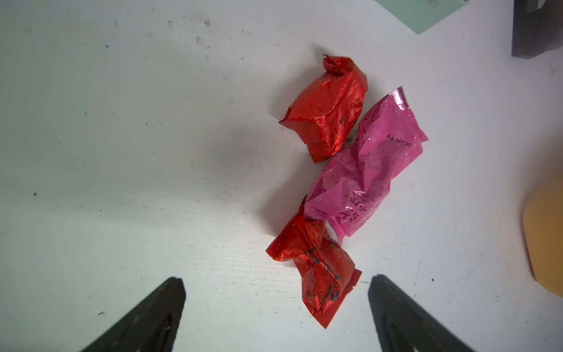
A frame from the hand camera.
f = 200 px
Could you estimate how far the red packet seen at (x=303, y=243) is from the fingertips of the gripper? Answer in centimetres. 5.3 cm.
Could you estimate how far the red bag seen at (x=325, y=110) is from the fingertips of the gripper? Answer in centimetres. 11.5 cm.
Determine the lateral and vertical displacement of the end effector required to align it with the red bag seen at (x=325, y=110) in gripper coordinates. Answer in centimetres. Right 3.5 cm, up 6.0 cm.
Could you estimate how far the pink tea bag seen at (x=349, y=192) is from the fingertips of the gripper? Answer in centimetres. 8.4 cm.
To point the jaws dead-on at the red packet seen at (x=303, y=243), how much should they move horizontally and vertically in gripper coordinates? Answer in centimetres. Right 1.8 cm, down 2.1 cm.
